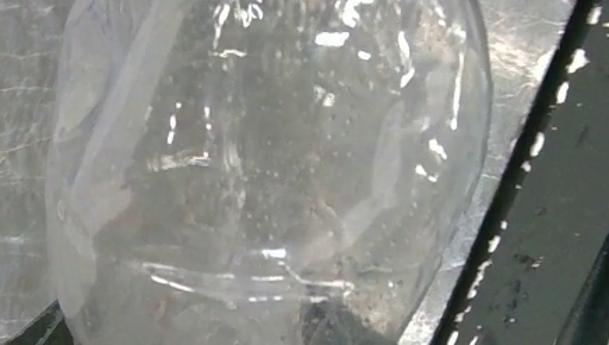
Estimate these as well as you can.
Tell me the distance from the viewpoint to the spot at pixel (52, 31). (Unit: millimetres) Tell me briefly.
From the viewpoint of this photo, the spot at pixel (52, 31) is 236 millimetres away.
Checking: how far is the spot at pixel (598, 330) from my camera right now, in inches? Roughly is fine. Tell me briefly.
The spot at pixel (598, 330) is at a depth of 10 inches.
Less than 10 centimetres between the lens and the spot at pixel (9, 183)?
no
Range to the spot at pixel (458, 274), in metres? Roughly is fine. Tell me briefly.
From where the picture was taken, the spot at pixel (458, 274) is about 0.25 metres away.
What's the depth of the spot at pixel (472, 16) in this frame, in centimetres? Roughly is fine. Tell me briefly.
In this image, the depth of the spot at pixel (472, 16) is roughly 24 centimetres.
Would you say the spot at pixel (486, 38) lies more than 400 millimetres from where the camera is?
no
